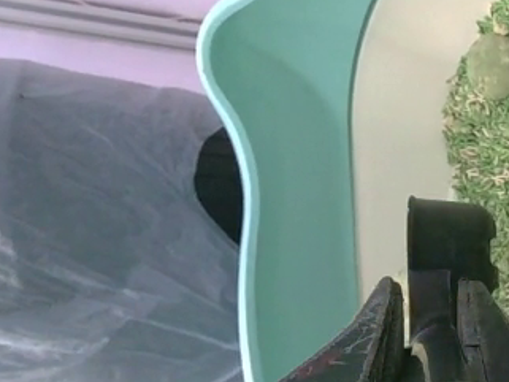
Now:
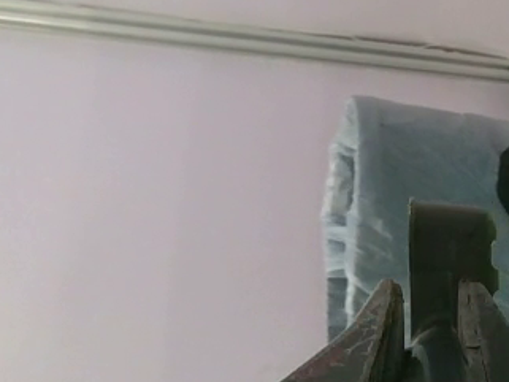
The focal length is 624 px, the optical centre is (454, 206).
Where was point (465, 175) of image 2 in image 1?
[148, 165]
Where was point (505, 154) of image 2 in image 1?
[210, 139]
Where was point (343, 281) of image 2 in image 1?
[25, 308]
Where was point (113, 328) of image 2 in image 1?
out of view
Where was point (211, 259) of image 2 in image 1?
out of view
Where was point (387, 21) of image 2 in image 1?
out of view
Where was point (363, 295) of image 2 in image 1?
out of view
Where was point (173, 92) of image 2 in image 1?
out of view
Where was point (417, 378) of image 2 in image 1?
on the gripper
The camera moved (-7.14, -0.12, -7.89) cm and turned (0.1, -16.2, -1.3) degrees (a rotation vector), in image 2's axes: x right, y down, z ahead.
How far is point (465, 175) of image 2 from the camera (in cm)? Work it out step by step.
Same point in image 1: (148, 165)
Lens distortion: small
Corrected for the turn = (148, 165) rotated by (-0.1, 16.2, 1.3) degrees = (346, 165)
Parallax in x = 346 - 465 = -119 px
Pixels from centre = 346 - 454 = -108 px
Depth = (focal length * move right - pixels from centre * move ahead) / parallax = (624 * (-7.14) - (-108) * (-7.89)) / (-119) = (-4455.36 - 852.12) / (-119) = -5307.48 / (-119) = 44.6 cm
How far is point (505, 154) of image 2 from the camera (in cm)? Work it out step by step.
Same point in image 1: (210, 139)
Lens distortion: small
Corrected for the turn = (210, 139) rotated by (-0.1, 16.2, 1.3) degrees = (399, 141)
Parallax in x = 399 - 505 = -106 px
Pixels from centre = 399 - 454 = -55 px
Depth = (focal length * move right - pixels from centre * move ahead) / parallax = (624 * (-7.14) - (-55) * (-7.89)) / (-106) = (-4455.36 - 433.95) / (-106) = -4889.31 / (-106) = 46.1 cm
